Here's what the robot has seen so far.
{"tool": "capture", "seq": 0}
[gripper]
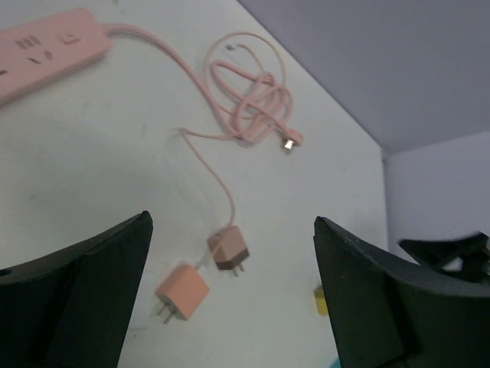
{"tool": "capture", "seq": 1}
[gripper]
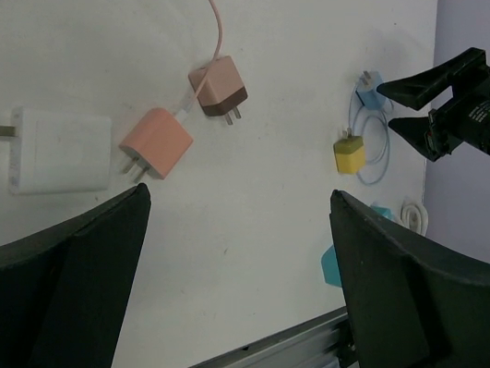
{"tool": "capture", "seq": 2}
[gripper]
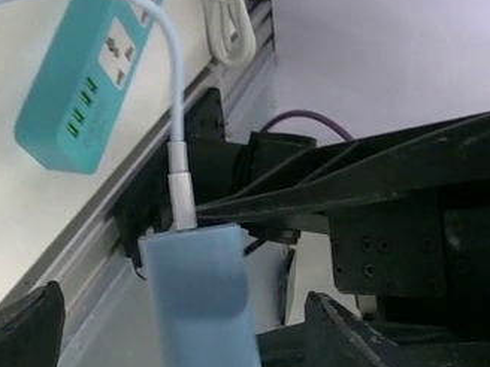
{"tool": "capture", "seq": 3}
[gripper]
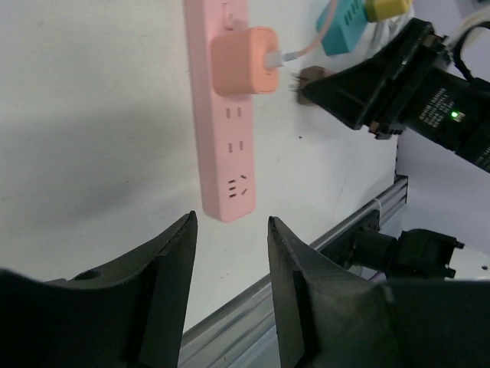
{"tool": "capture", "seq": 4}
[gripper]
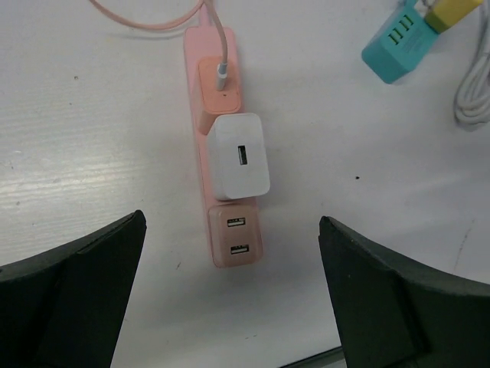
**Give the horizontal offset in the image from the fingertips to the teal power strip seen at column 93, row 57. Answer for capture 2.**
Left 64 mm.

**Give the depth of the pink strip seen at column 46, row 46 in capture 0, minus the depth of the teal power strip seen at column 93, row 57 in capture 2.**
-83 mm.

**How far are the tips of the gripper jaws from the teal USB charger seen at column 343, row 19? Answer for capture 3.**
300 mm.

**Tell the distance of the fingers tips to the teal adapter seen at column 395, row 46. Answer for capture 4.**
267 mm.

